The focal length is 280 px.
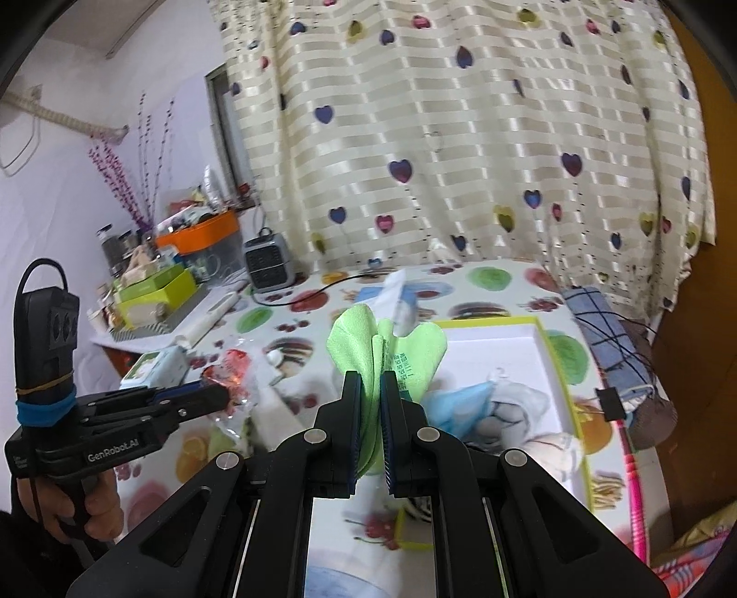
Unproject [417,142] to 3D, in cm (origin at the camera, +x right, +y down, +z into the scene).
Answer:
(12.0, -39.4, 58.4)

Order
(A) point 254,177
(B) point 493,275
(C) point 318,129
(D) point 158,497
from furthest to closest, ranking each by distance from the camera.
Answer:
1. (A) point 254,177
2. (C) point 318,129
3. (B) point 493,275
4. (D) point 158,497

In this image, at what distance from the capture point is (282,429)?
27.9 centimetres

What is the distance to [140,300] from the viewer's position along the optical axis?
24.64 inches

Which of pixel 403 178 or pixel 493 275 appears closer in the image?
pixel 493 275

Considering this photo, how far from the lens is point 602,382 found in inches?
9.64

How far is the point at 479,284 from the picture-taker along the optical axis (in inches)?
19.59

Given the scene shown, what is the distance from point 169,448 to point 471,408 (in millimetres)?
382

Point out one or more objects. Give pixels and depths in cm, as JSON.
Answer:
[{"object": "green-rimmed white box", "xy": [500, 341], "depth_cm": 35.4}, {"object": "folded light green cloth", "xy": [364, 341], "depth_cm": 12.6}]

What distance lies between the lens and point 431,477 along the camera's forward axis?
65 millimetres

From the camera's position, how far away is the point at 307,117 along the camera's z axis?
1.899 feet

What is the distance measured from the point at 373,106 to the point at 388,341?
683mm

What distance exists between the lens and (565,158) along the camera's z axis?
507mm

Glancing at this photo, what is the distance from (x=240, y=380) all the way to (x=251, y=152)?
0.667 meters

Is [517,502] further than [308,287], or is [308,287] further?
[308,287]

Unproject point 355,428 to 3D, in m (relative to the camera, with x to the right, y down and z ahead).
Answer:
(-0.003, 0.037, 0.082)

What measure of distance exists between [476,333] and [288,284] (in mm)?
465

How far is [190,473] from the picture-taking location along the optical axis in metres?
0.250
